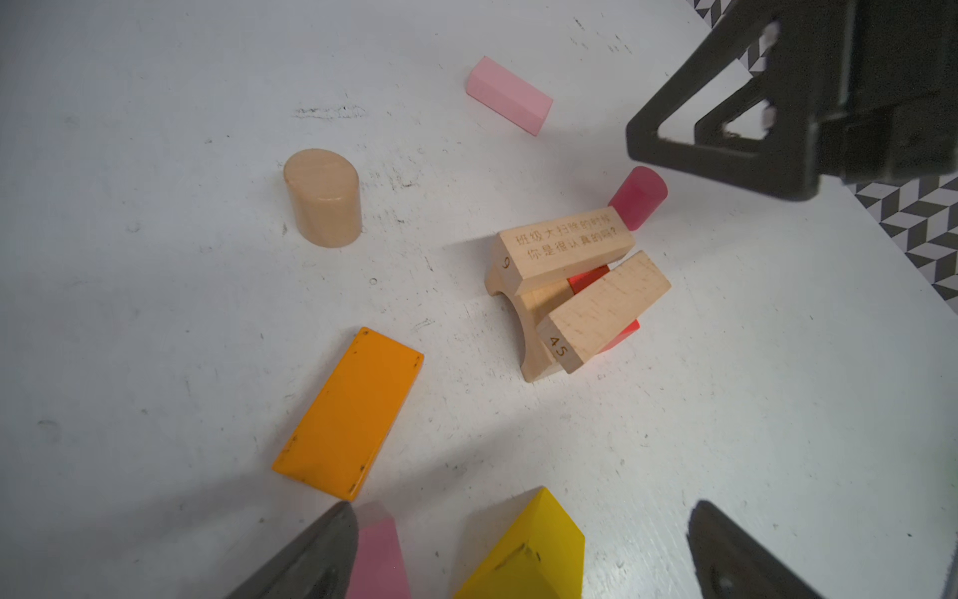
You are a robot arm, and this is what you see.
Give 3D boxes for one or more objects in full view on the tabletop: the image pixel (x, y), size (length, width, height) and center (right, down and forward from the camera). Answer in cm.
wooden cylinder: [323, 186], [2.9, 2.8, 3.1], [-7.1, -4.0, 17.1] cm

